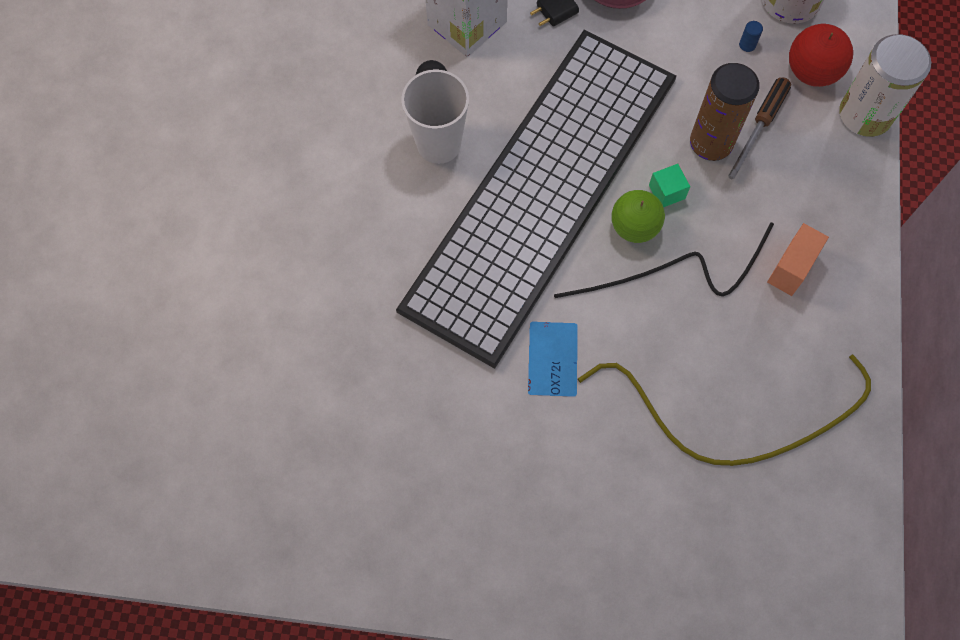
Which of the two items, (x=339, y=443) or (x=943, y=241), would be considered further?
(x=943, y=241)

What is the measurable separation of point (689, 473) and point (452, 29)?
60.0 cm

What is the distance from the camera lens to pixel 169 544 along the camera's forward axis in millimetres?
1117

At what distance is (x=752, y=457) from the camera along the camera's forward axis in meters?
1.14

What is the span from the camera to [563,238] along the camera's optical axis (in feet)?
3.99

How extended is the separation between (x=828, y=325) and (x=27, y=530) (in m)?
0.90

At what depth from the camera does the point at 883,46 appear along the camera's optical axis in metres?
1.18

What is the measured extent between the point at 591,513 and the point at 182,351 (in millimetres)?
488

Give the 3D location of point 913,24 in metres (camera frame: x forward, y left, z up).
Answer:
(2.415, -0.989, 0.674)

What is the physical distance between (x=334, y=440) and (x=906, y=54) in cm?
76.2

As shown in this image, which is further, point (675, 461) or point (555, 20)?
point (555, 20)

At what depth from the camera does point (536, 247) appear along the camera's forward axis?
121.2 cm

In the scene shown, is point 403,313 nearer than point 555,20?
Yes

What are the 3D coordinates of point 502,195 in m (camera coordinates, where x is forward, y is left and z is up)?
(1.235, -0.026, 0.145)

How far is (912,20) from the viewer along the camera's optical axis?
95.21 inches

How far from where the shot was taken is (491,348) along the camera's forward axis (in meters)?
1.17

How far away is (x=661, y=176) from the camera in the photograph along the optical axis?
122.5 centimetres

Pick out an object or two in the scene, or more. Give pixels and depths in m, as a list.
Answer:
- keyboard [536, 199]: 1.236 m
